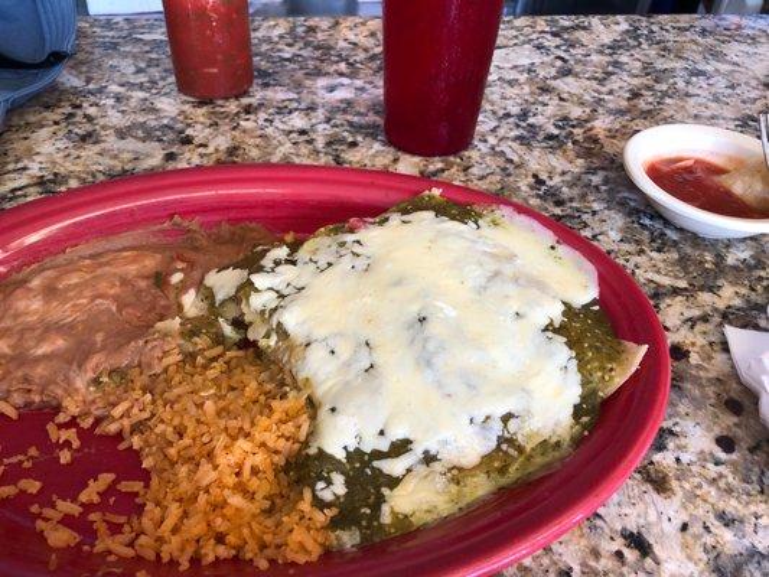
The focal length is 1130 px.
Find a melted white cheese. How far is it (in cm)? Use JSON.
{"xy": [429, 332], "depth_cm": 46.7}
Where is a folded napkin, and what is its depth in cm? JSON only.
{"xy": [752, 362], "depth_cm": 51.4}
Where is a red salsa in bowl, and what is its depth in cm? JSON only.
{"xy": [700, 186], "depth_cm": 62.0}
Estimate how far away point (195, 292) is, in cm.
53.2
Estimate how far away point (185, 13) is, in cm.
65.8
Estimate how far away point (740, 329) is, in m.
0.546
